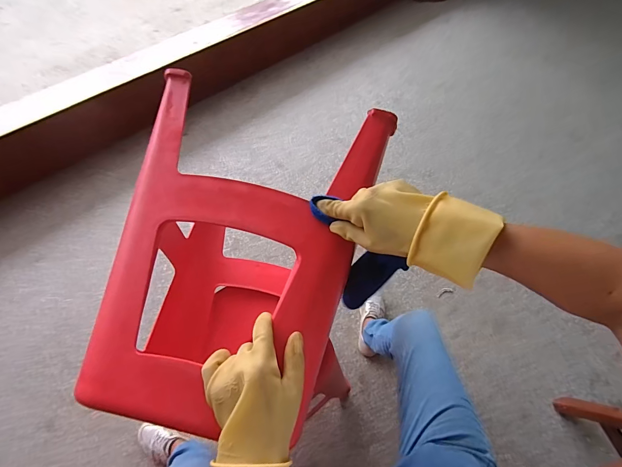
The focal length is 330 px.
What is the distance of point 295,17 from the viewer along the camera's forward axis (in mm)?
2076

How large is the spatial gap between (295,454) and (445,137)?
5.086 ft

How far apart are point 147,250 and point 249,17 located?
6.430 feet

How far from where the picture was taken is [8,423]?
1092 mm

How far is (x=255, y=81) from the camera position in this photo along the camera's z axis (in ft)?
6.495

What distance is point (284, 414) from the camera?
324 millimetres

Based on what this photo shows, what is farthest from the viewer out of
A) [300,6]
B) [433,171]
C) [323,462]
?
[300,6]

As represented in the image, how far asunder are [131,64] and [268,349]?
73.67 inches

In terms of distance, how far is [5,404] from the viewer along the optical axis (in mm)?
1096

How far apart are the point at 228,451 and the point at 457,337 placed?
1.091m

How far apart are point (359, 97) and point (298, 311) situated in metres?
1.763

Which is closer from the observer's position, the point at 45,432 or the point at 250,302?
the point at 250,302

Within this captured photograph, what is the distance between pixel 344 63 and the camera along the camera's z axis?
2.082m

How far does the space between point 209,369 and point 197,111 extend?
1.679 metres

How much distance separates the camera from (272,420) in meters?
0.317

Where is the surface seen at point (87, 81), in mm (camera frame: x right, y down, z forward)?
(-1109, -754, 1620)

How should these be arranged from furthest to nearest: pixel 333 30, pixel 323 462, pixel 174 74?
pixel 333 30
pixel 323 462
pixel 174 74

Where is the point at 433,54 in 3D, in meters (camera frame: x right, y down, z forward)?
(0.780, -1.138, 2.075)

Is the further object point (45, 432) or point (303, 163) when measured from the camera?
point (303, 163)

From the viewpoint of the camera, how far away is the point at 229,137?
169.5 cm

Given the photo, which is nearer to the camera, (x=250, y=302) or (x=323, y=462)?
(x=250, y=302)

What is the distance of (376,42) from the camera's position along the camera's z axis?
2216 mm

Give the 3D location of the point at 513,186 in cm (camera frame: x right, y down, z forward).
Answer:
(98.9, -22.7, 158.9)
